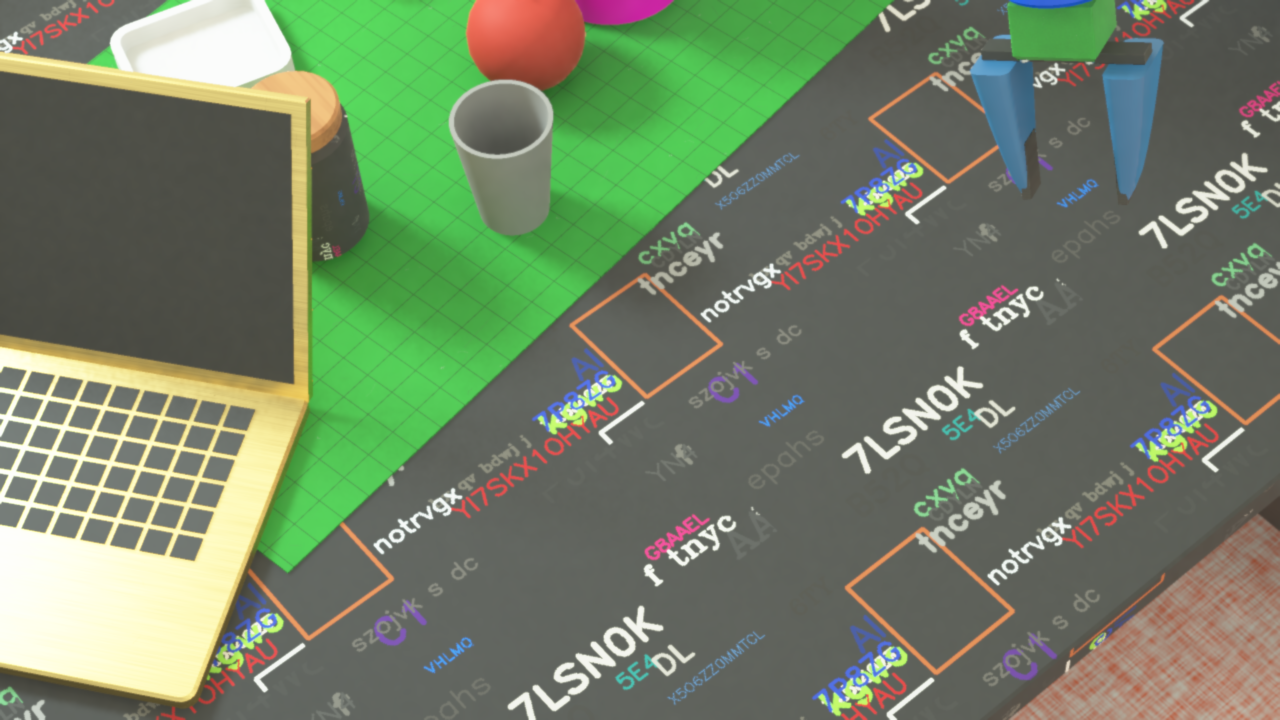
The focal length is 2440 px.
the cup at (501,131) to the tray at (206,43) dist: 0.26m
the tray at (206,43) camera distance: 1.70m
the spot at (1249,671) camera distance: 2.05m
